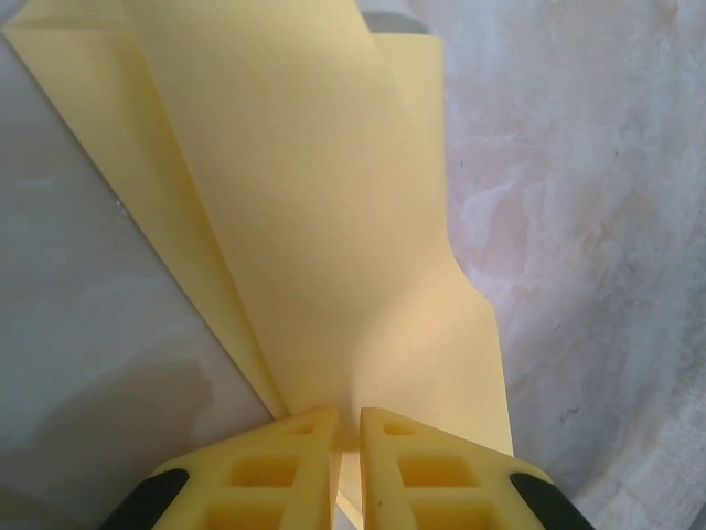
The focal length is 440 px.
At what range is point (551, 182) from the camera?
13.0cm

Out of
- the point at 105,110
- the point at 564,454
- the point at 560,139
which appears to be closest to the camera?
the point at 105,110

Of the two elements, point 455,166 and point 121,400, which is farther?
point 455,166

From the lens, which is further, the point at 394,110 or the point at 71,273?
the point at 394,110

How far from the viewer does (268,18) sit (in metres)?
0.07

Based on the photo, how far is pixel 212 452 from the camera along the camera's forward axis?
69 mm

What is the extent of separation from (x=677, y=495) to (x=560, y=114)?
0.32m

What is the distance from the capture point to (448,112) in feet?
0.32

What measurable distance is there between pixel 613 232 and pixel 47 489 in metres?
0.18

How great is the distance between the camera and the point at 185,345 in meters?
0.07

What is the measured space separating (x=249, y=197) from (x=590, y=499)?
0.721ft

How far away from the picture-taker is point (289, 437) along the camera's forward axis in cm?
7.4

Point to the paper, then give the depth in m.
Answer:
(331, 221), 0.082 m

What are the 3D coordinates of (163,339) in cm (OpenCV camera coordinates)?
(-3.0, 1.1, 7.0)

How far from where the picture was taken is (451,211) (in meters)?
0.10

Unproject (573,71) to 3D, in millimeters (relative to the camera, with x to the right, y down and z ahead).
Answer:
(67, -58, 126)

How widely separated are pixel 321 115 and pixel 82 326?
51 mm

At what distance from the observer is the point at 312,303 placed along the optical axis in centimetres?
8.4
